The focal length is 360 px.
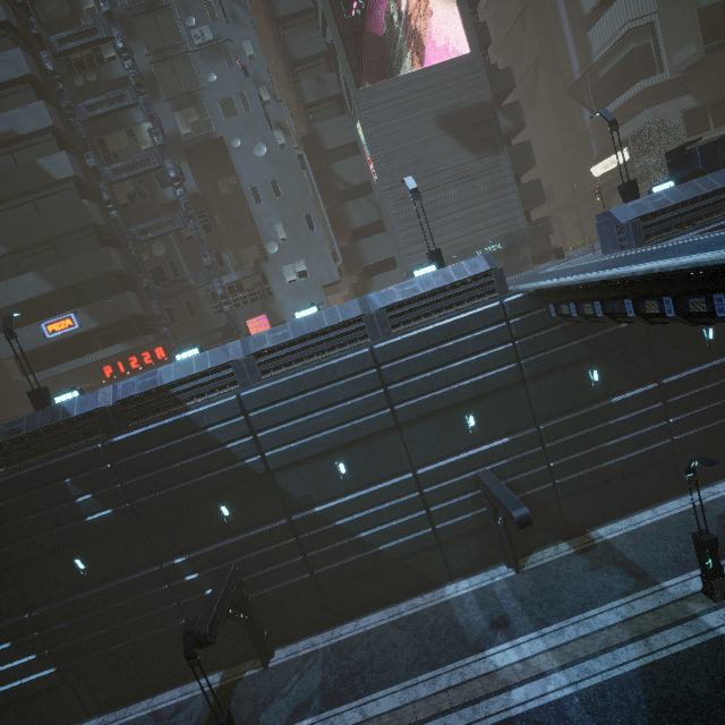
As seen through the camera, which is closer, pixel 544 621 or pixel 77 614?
pixel 544 621

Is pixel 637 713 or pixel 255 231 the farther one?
pixel 255 231

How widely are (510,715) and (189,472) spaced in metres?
14.3

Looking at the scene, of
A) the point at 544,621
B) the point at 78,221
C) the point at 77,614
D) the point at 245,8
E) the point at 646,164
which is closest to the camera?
the point at 544,621

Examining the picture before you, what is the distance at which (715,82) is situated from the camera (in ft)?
113

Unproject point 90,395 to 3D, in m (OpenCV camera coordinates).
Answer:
(-11.85, 1.45, 15.77)

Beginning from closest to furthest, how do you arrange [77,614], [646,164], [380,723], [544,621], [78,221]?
[380,723], [544,621], [77,614], [78,221], [646,164]

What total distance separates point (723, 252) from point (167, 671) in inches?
1008

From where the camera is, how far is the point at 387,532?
16.5 meters

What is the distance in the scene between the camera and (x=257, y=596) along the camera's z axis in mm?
16469

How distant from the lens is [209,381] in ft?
51.8

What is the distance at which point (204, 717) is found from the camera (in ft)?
49.1

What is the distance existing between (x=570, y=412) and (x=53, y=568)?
24.0 m

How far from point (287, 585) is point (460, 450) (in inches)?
394

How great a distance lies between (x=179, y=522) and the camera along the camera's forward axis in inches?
630

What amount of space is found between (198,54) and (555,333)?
29.3 m

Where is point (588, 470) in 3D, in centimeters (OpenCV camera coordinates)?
(1055, 505, 1692)

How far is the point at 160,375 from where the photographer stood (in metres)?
15.7

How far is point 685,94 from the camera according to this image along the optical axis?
3434cm

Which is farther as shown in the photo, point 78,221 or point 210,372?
point 78,221

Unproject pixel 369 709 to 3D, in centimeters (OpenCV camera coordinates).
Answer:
(27, 1253, 1309)

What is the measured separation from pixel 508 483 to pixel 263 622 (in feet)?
42.9

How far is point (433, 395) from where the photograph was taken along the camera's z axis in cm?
1590
